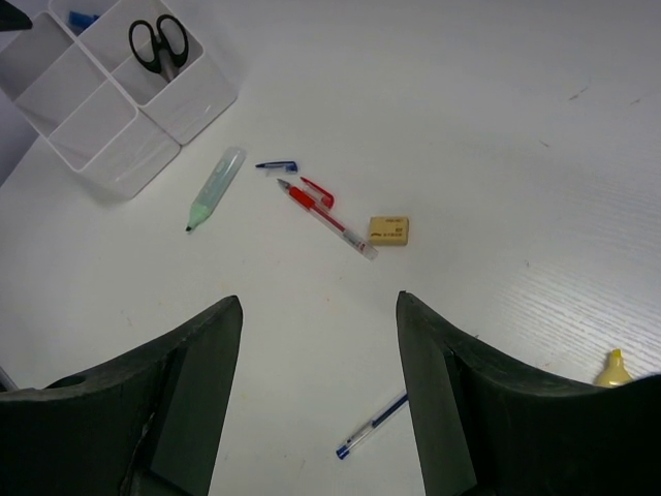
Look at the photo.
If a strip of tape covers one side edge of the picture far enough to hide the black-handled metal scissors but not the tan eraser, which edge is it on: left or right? Left.
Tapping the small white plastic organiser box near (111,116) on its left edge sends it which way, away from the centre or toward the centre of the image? Toward the centre.
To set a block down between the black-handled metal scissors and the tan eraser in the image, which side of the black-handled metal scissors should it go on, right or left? Right.
